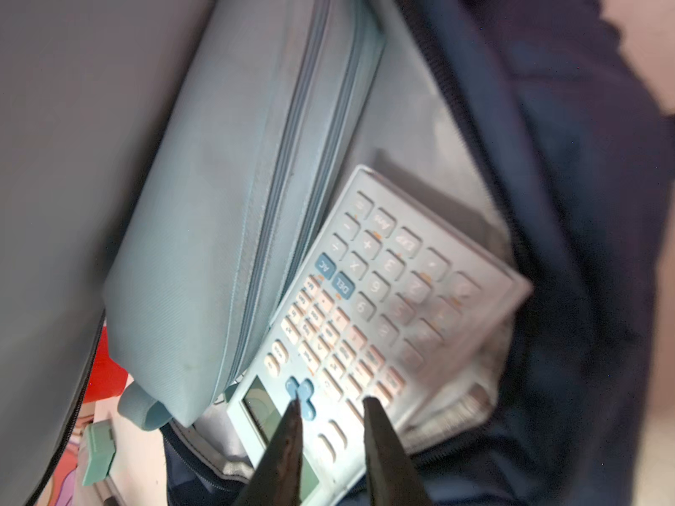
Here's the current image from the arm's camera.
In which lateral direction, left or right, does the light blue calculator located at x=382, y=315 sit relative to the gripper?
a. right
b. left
a. right

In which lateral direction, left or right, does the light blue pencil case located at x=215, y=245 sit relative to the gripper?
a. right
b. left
b. left

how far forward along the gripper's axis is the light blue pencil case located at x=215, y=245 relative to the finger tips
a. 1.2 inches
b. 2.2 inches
b. 2.2 inches

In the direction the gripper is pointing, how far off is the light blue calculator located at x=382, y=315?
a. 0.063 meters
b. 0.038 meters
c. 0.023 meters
b. 0.038 meters

